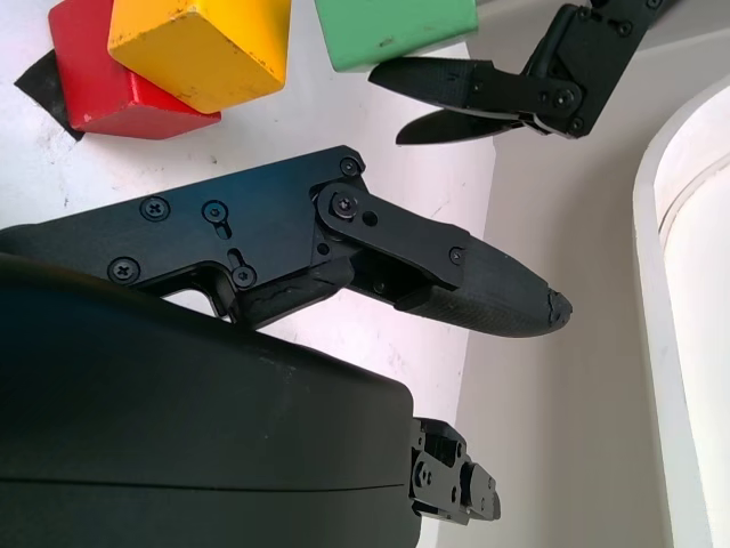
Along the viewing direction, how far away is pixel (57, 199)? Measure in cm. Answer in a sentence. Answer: From the lens, pixel (57, 199) is about 19.3 centimeters away.
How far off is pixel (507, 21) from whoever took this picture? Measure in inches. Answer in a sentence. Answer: The camera sees pixel (507, 21) at a depth of 81.9 inches.
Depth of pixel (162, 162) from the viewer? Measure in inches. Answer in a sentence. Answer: In camera coordinates, pixel (162, 162) has a depth of 9.5 inches.
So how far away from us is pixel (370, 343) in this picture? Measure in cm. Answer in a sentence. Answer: The range from the camera to pixel (370, 343) is 45.0 centimeters.
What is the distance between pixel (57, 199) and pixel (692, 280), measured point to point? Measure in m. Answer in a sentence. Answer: In the real scene, pixel (57, 199) and pixel (692, 280) are separated by 1.136 meters, point to point.
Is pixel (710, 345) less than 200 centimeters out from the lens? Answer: yes
